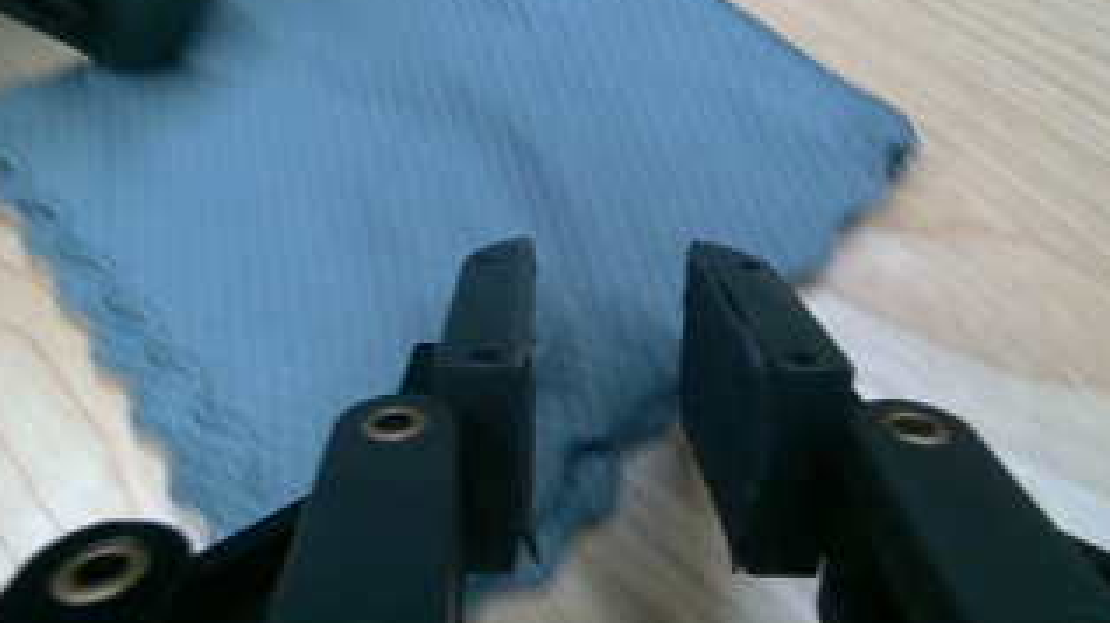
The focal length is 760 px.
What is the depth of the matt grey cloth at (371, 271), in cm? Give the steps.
Actual size: about 12.7 cm
Endpoints: (133, 416), (768, 32)
Apparent size = sqrt((768 - 133)^2 + (416 - 32)^2) = 742 px
Distance = focal length * actual size / apparent size = 760 * 12.7 / 742 = 13.0 cm
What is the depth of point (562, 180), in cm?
13.1
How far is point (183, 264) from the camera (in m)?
0.12
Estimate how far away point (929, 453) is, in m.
0.06
